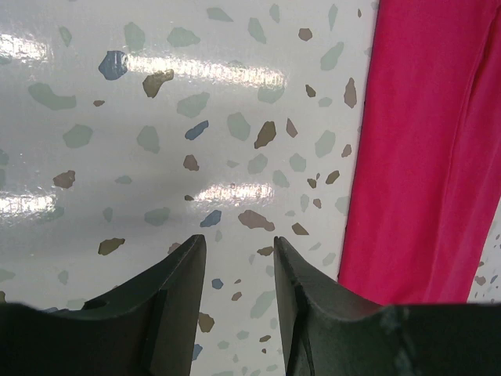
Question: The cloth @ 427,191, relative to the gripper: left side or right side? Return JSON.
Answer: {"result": "right"}

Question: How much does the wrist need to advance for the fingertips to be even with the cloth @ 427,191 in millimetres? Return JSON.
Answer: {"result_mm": 103}

